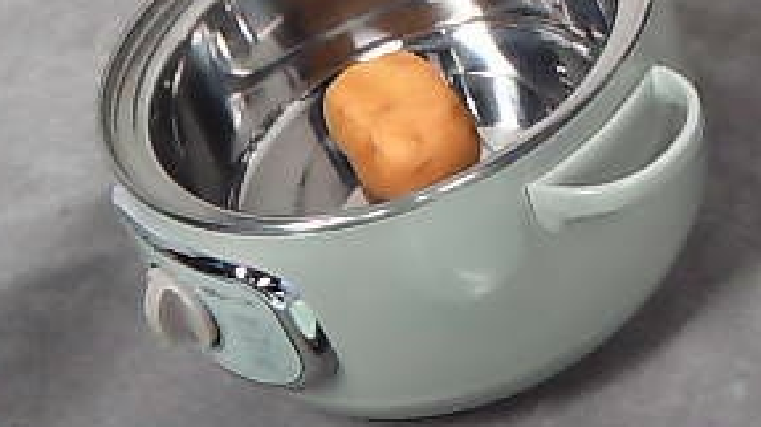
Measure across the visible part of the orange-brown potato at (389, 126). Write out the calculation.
Physical size: about 5.5 cm
Opposite edges: (342, 150), (454, 94)
Size in pixels = sqrt((454 - 342)^2 + (150 - 94)^2) = 125 px
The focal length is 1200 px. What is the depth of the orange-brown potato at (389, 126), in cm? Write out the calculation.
Depth = focal length * physical size / size in pixels = 1200 * 5.5 / 125 = 52.8 cm
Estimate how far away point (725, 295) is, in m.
0.510
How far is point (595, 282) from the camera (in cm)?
45.3
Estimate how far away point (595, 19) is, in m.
0.523
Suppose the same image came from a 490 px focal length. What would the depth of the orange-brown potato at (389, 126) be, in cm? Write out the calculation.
Depth = focal length * physical size / size in pixels = 490 * 5.5 / 125 = 21.6 cm
